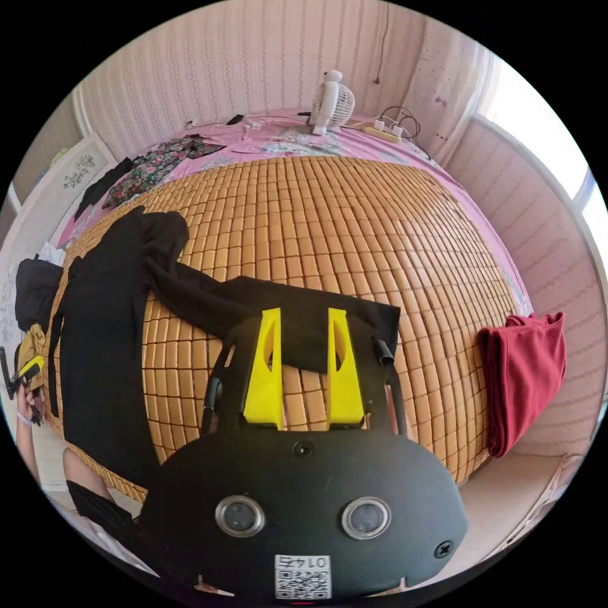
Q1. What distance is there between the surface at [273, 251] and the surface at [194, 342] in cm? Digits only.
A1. 17.4

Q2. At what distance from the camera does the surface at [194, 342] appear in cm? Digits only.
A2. 20.4

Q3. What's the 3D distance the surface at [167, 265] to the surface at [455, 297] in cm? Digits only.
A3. 49.7

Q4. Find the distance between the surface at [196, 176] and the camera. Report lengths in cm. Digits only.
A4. 35.9

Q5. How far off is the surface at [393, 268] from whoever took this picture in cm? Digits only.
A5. 25.6

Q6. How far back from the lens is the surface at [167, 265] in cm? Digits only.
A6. 23.7

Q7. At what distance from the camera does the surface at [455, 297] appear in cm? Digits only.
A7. 24.4

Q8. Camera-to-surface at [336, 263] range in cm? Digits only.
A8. 25.4

